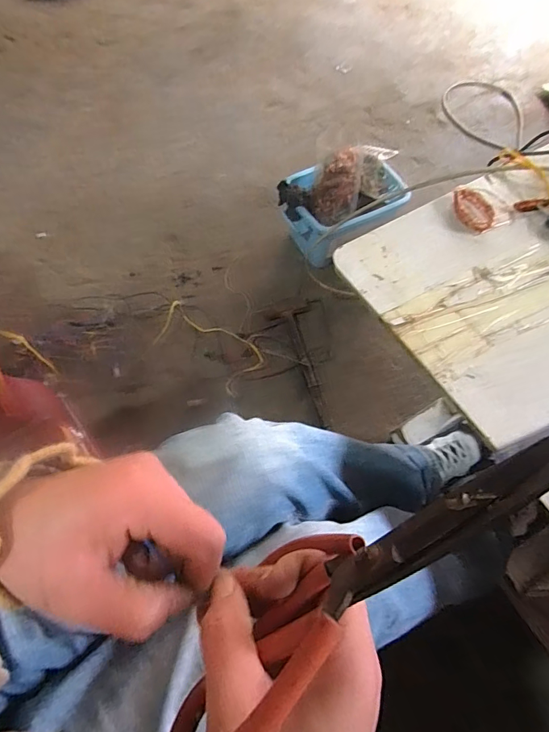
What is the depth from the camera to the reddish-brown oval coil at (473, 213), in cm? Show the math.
Edge pixels: (473, 189), (473, 233)
Physical span across the line of sight ≈ 5.9 cm
Span in the image = 233 − 189 = 44 px
Focal length ≈ 430 px
Depth = focal length × physical span ÷ span in the image = 430 × 5.9 ÷ 44 = 57.7 cm
